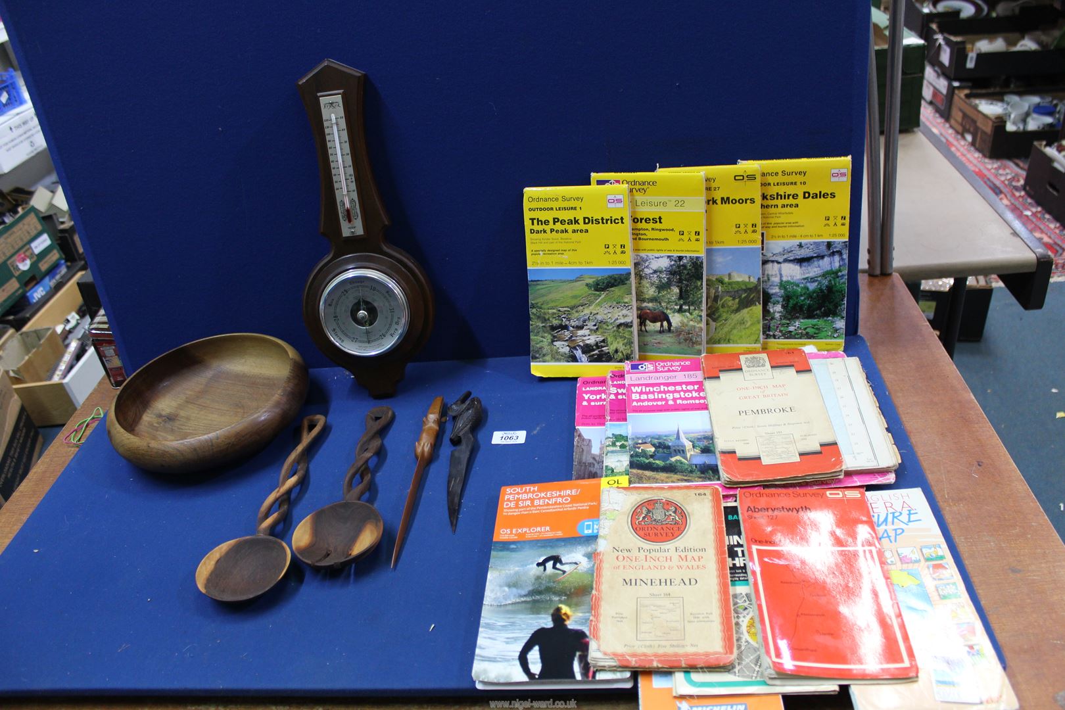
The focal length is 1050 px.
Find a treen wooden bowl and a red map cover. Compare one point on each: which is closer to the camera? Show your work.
Treen wooden bowl: at (208, 403), depth ~ 127.4 cm
Red map cover: at (822, 584), depth ~ 96.0 cm
Depths: 96.0 < 127.4
Closer: red map cover
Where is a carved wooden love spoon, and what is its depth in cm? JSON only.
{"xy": [258, 548], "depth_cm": 108.8}
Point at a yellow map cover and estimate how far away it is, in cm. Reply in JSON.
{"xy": [580, 279], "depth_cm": 124.0}
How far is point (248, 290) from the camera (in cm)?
133.8
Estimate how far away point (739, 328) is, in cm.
124.7
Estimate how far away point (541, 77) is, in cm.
118.2
